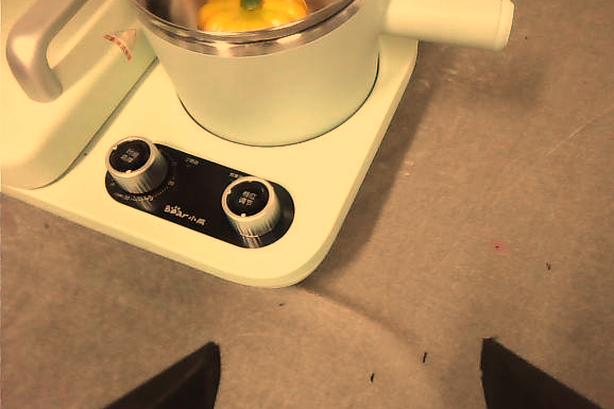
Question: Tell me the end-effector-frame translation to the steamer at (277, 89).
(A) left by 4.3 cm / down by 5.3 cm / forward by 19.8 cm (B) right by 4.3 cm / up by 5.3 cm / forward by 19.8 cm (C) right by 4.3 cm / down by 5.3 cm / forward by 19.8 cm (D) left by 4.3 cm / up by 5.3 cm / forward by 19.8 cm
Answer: D

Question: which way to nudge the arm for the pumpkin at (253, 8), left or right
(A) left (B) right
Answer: A

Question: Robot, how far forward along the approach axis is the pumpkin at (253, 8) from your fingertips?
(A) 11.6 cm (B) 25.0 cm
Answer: B

